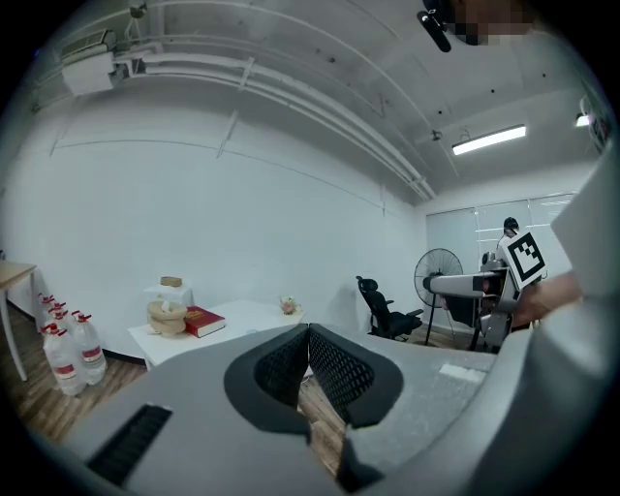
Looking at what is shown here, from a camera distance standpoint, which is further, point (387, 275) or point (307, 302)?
point (387, 275)

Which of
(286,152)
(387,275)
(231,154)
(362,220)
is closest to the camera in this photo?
(231,154)

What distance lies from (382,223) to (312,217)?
142.5cm

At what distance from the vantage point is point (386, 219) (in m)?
2.474

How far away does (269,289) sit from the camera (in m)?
1.403

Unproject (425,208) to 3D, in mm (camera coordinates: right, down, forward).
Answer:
(2726, -987, 2917)

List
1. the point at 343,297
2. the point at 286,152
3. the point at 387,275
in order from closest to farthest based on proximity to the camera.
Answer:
1. the point at 286,152
2. the point at 343,297
3. the point at 387,275

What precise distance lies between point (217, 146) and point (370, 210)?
88.61 inches

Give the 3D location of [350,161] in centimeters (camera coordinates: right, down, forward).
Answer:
(63.0, -144.7, 213.4)

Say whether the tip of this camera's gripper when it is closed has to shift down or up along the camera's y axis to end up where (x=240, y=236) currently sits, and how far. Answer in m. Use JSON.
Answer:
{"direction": "up", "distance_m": 0.176}

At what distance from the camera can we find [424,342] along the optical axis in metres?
1.788

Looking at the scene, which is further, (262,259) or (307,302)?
(307,302)

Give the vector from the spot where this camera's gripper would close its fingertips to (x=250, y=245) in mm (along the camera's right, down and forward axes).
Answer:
(-586, -95, 1220)

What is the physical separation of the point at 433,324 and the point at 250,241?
378.5 cm

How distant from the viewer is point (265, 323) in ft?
2.674

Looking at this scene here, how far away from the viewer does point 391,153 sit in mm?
1787

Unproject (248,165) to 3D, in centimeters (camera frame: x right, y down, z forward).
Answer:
(-65.2, -88.2, 133.1)

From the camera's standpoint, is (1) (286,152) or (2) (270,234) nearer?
(2) (270,234)

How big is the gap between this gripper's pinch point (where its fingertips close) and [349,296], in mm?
1991

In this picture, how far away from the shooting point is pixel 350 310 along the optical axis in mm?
1940

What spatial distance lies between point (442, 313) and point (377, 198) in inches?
107.52

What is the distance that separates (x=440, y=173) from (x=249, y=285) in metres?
4.396

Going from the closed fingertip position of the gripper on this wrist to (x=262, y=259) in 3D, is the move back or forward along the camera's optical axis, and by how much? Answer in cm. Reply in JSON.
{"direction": "forward", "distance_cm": 127.2}

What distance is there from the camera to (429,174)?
278.2cm

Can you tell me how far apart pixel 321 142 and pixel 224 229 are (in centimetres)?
178.3

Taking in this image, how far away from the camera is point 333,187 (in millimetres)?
1884

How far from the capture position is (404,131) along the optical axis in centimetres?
215.0
